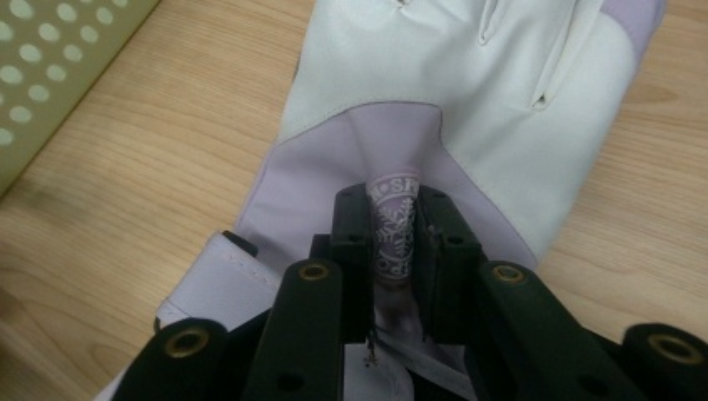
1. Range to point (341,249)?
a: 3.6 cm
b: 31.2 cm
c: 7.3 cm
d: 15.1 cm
c
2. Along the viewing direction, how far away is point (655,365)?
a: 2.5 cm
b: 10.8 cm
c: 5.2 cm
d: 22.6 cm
c
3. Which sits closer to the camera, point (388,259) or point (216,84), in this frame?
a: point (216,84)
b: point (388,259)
b
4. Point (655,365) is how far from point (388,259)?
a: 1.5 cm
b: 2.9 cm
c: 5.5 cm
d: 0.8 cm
c
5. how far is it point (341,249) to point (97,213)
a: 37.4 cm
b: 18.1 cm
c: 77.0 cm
b
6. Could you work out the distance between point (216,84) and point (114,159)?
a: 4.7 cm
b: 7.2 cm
b
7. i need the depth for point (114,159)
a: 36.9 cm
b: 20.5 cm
b
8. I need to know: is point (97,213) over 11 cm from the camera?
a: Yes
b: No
a
